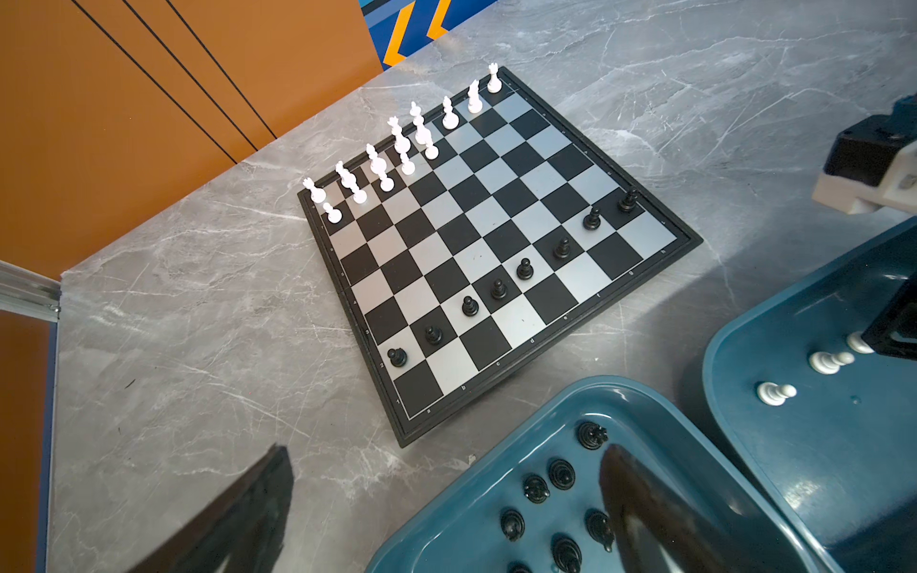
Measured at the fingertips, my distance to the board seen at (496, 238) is 25.9 cm.
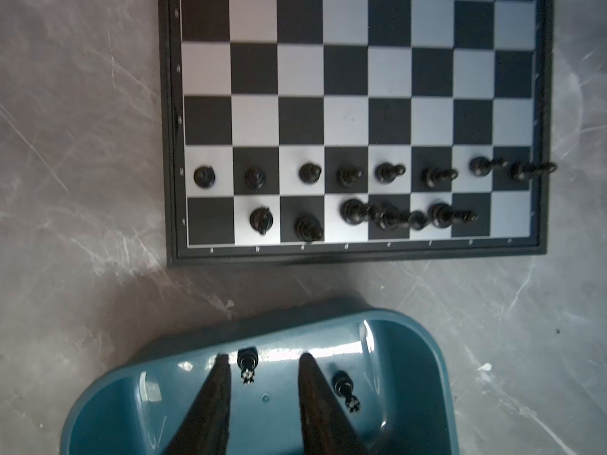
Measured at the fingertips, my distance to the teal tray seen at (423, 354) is 13.8 cm.
